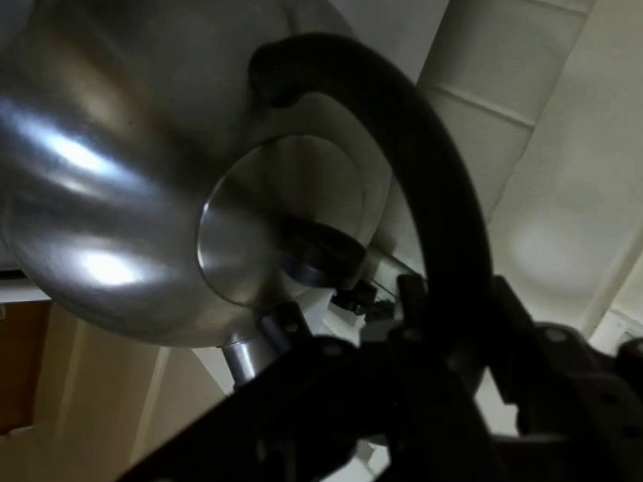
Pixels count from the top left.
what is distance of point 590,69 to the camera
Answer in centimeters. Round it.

About 36 cm.

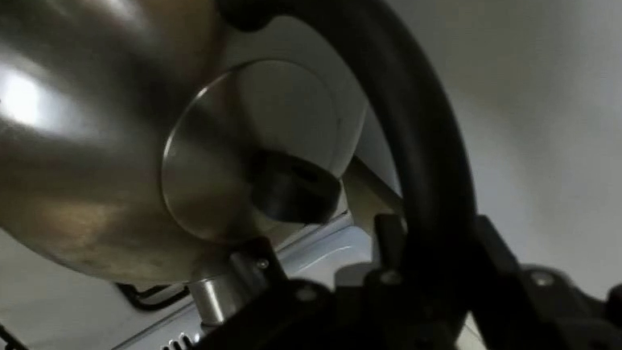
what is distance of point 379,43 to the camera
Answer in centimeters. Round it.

About 13 cm.

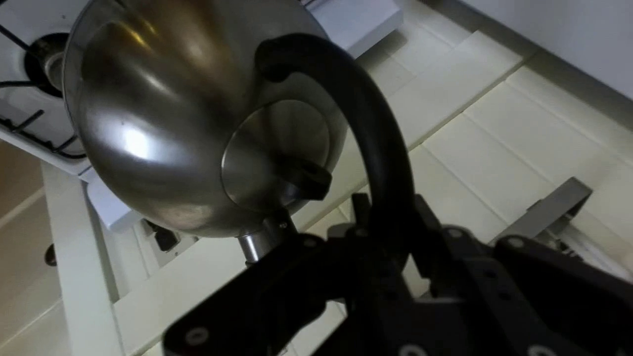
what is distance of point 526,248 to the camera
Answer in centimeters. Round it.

About 12 cm.

